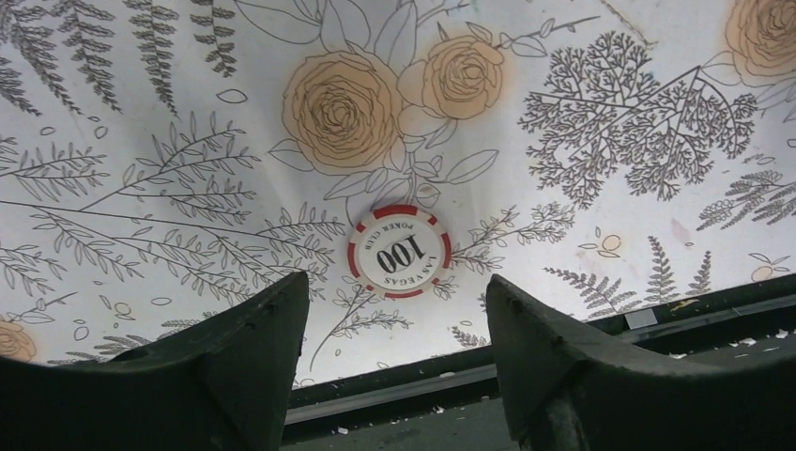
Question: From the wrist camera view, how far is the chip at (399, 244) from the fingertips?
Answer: 1.6 centimeters

